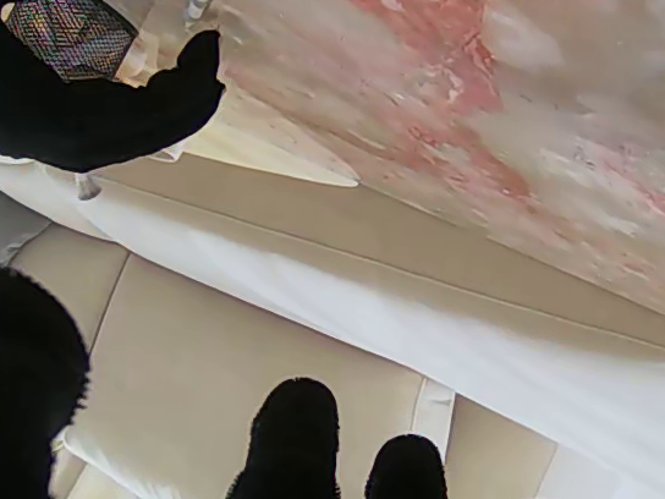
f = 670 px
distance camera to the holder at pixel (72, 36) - 537 millimeters
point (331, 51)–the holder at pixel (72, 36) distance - 279 millimeters
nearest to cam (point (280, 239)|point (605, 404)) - point (605, 404)
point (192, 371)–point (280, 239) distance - 158 millimeters
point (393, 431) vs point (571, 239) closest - point (571, 239)
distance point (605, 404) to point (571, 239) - 152 millimeters
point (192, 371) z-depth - 665 millimeters
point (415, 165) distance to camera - 478 millimeters
